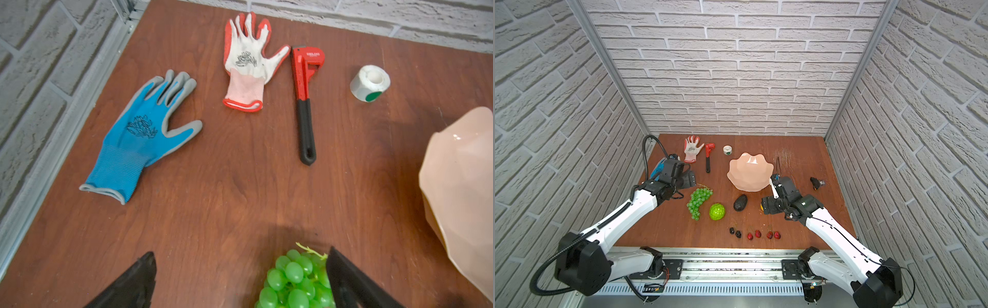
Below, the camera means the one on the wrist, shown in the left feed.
### to get to the blue glove at pixel x=138, y=133, which way does the gripper go and how far on each axis
Give it in inches.
6.3 left; 0.0 up; 7.9 forward

### How should I move — left/right, up/down — so the gripper aims at the red wrench at pixel x=303, y=106? Give it in inches.
4.2 right; 1.3 up

### How long is a straight line from the fingertips to the red-and-white glove at pixel x=248, y=63? Give it in inches.
12.5

### Shift the hand to face the white tape roll at pixel x=369, y=82: how much over and up or down? Give it in inches.
8.7 right; 2.6 up

### Along the approach vector, what's the offset from the TCP to the white tape roll at pixel x=369, y=82? Give it in inches.
10.1

### find the forward offset of the red wrench at pixel x=303, y=106 from the fingertips along the gripper's axis
Give it in inches.
9.3

